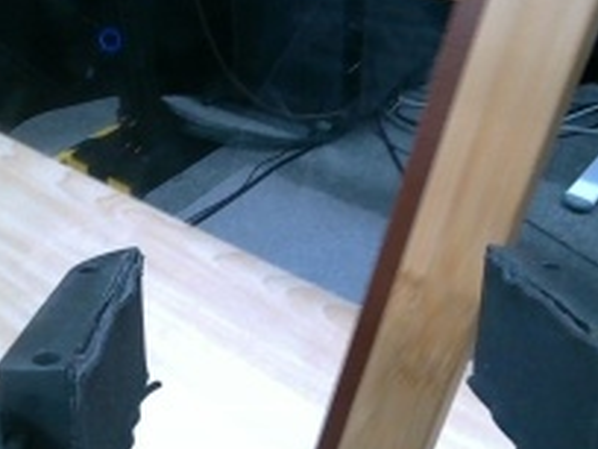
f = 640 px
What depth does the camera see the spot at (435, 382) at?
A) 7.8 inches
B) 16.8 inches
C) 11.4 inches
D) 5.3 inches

D)

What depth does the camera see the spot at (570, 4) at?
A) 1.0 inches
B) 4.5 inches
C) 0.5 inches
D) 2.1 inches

B)

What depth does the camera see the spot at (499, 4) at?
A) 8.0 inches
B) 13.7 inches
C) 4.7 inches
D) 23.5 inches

C)

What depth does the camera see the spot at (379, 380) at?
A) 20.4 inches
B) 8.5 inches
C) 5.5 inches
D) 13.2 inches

C)

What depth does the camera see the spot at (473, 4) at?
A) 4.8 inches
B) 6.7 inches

A)

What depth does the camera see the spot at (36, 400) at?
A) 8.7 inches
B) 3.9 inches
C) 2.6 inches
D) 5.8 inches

C)

